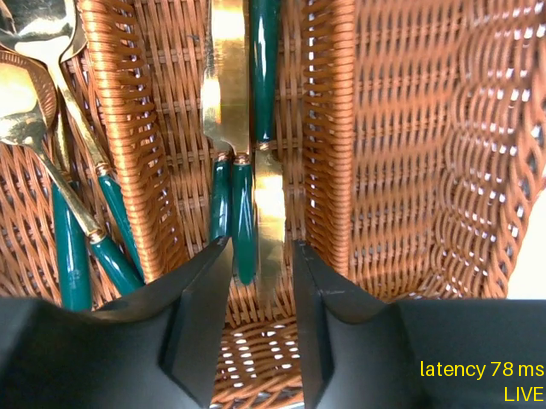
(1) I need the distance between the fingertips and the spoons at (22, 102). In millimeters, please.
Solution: 123 millimetres
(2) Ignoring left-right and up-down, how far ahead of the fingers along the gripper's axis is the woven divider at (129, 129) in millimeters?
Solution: 19 millimetres
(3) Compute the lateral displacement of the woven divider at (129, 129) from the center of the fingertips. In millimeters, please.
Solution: 48 millimetres to the left
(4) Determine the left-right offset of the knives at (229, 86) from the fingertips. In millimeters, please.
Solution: 16 millimetres to the left
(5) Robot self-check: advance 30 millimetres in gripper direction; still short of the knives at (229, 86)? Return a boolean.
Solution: true
